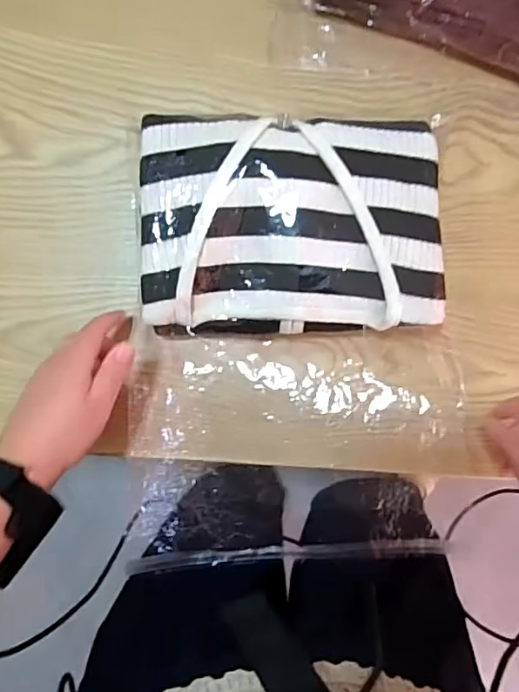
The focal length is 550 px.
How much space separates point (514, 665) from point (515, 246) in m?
1.217

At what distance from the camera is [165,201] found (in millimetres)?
428

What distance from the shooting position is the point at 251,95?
482 millimetres

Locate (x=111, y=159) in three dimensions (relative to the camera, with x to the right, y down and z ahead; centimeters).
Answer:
(-12.8, -16.3, 48.8)

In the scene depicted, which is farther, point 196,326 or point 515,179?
point 515,179

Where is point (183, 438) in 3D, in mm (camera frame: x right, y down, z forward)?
(-65, 80, 477)

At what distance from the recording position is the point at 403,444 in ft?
1.481

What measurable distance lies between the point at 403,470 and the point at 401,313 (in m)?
0.132

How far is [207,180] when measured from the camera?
42.5 centimetres

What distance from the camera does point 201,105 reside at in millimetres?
483

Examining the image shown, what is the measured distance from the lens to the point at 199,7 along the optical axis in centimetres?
48.2

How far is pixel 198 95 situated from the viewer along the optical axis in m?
0.485

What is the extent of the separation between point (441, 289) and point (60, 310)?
0.324 meters

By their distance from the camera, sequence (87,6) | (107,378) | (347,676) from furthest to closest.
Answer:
(87,6) → (107,378) → (347,676)

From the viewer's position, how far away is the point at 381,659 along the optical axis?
0.377 m

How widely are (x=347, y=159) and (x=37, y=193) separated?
10.51 inches

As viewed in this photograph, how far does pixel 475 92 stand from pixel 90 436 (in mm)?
443

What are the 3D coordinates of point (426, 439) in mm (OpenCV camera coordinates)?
(139, 78, 450)

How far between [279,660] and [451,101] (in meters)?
0.468

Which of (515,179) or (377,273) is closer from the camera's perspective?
(377,273)

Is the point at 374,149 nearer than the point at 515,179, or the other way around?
the point at 374,149

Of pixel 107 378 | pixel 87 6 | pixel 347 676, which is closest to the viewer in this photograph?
pixel 347 676

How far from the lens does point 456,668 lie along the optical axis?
479mm
